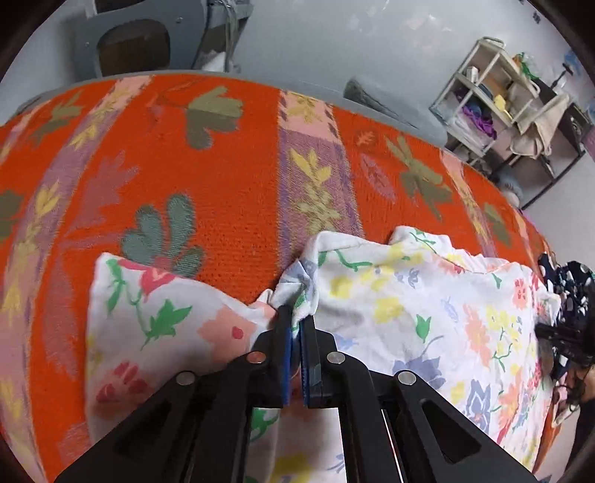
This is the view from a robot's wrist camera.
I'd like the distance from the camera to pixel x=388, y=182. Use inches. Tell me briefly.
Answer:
The estimated depth of pixel x=388, y=182 from the camera is 7.7 inches.
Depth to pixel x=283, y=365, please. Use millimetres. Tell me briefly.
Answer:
From the viewpoint of this photo, pixel x=283, y=365 is 76 millimetres away.
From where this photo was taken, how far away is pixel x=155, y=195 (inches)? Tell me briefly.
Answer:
Pixel x=155, y=195 lies at roughly 5.1 inches from the camera.
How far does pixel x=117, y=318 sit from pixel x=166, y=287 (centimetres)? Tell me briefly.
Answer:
Pixel x=166, y=287 and pixel x=117, y=318 are 3.6 centimetres apart.
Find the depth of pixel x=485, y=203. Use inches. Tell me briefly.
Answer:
The depth of pixel x=485, y=203 is 10.5 inches.
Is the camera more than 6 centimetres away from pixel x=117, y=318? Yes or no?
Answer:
Yes.
